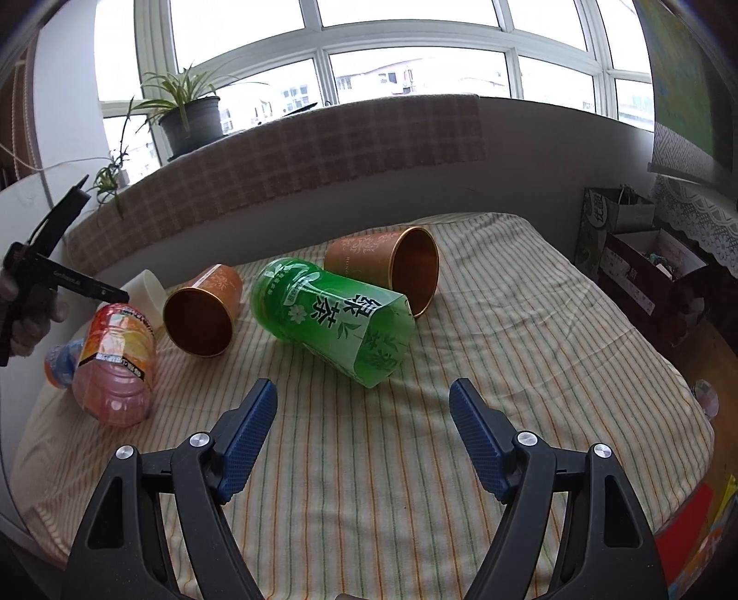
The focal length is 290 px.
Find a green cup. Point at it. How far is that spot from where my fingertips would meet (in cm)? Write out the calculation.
Where the fingertips would meet: at (366, 385), depth ~ 12.9 cm
Green cup: at (357, 326), depth ~ 15.7 cm
Forward = object depth - fingertip depth = 15.7 - 12.9 = 2.8 cm
Right of the fingertips ~ -0.5 cm
Down from the fingertips ~ -2.6 cm
Total distance = sqrt(forward**2 + right**2 + down**2) = sqrt(2.8**2 + (-0.5)**2 + (-2.6)**2) = 3.9 cm
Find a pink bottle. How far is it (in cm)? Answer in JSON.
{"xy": [127, 346], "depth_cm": 17.6}
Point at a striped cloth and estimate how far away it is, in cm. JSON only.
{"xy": [365, 499], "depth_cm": 12.7}
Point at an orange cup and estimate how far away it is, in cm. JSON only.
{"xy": [201, 313], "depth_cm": 24.6}
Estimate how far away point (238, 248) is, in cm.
47.5
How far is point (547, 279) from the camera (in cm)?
23.8
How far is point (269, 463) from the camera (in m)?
0.151
